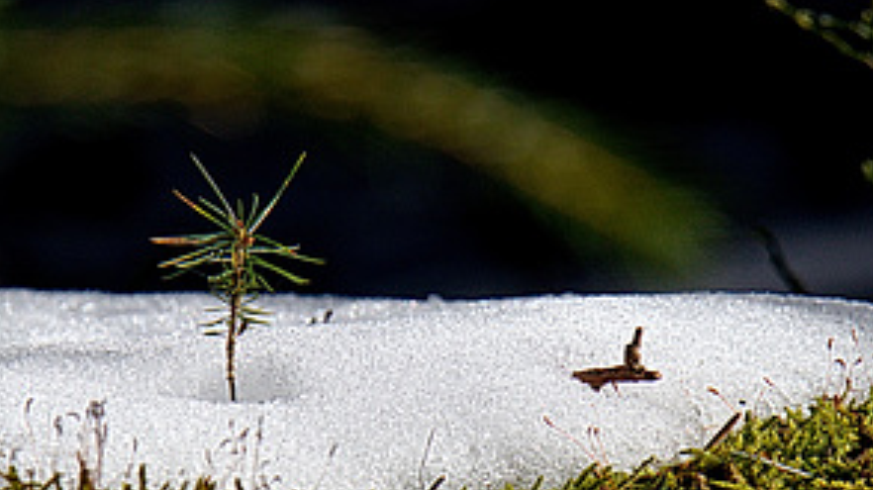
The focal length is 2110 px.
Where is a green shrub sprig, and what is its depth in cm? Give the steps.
Location: (236, 259)
Opposite edges: (206, 167), (236, 399)
Size in pixels = √((236 - 206)² + (399 - 167)²) = 234 px
Physical size ≈ 5.0 cm
Depth = focal length × physical size / size in pixels = 2110 × 5.0 / 234 = 45.1 cm
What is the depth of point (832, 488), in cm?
43.5
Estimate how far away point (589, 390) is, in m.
0.463
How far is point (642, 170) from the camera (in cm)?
28.1
